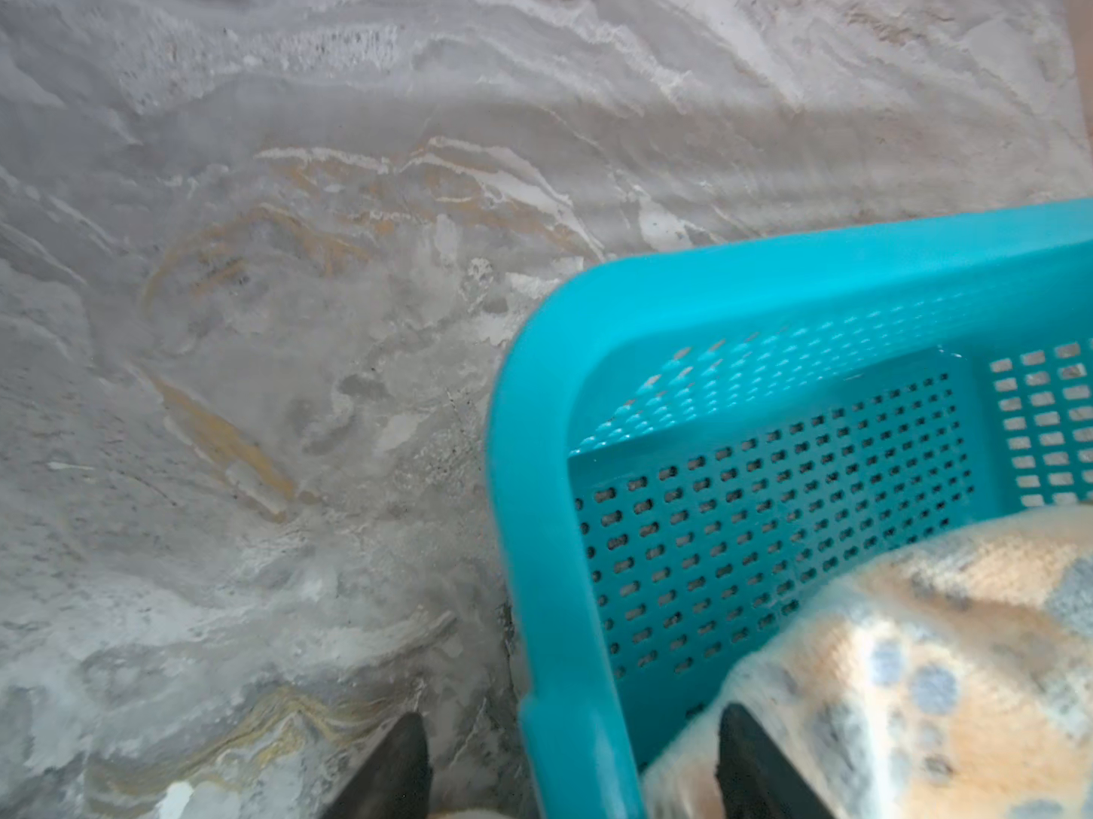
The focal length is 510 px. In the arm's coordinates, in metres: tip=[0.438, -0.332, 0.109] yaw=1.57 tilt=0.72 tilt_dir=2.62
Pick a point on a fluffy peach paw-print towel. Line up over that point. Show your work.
Fluffy peach paw-print towel: pixel (1031, 702)
Where the gripper would land: (568, 740)
Offset right in the image ~ 0.144 m
Offset up in the image ~ -0.012 m (measured in the arm's xy plane; from this camera angle, the point appears above the landing spot)
Image right, in the arm's axes = (cos(yaw), sin(yaw)) = (cos(1.57), sin(1.57)) = (0.001, 1.000)
Image up, in the arm's axes = (-sin(yaw), cos(yaw)) = (-1.000, 0.001)
Move = offset right * image right + offset up * image up = 0.144 * (0.001, 1.000) + (-0.012) * (-1.000, 0.001) = (0.012, 0.144) m
New position = tip + move = (0.438, -0.332) + (0.012, 0.144) = (0.450, -0.188) m
Length of the move = sqrt(0.012**2 + 0.144**2) = 0.144 m
Lined up before the move (within 0.02 m)? 0.144 >= 0.02, so no
